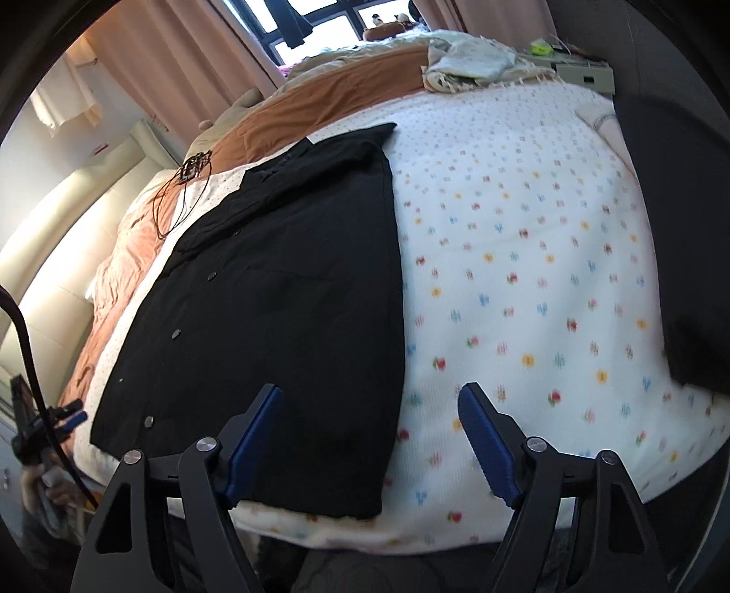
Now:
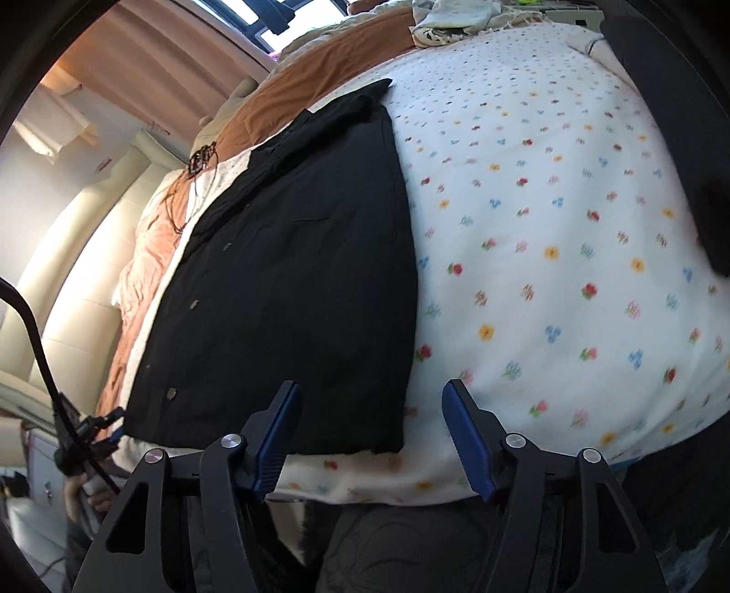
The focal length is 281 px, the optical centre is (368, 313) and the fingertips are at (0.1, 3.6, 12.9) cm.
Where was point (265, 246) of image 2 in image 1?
[255, 293]
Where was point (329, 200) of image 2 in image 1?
[325, 256]
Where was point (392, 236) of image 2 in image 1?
[385, 322]
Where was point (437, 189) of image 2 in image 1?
[431, 273]
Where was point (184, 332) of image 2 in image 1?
[163, 360]
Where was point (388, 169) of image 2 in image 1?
[386, 237]
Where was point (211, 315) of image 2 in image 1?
[193, 351]
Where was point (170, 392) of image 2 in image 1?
[148, 421]
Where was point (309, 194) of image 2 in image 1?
[303, 246]
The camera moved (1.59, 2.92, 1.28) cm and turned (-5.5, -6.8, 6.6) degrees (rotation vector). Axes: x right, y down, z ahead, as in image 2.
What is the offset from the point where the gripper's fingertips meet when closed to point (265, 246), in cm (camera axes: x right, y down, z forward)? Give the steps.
Match in image 1: (255, 293)
Lens distortion: too large to triangulate
Estimated depth ≈ 24.5 cm
Right of the camera ≈ -9.6 cm
Down from the camera ≈ -6.3 cm
Offset = (right, down, depth) - fingertips = (-9.6, -6.3, 24.5) - (0.1, 3.6, 12.9) = (-9.7, -9.9, 11.6) cm
Between the fingers? no
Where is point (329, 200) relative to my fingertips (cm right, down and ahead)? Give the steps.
Match in image 1: (325, 256)
Lens distortion: too large to triangulate
Estimated depth ≈ 21.8 cm
Right of the camera ≈ -3.3 cm
Down from the camera ≈ -9.4 cm
Offset = (right, down, depth) - fingertips = (-3.3, -9.4, 21.8) - (0.1, 3.6, 12.9) = (-3.4, -13.0, 8.9) cm
Between the fingers? no
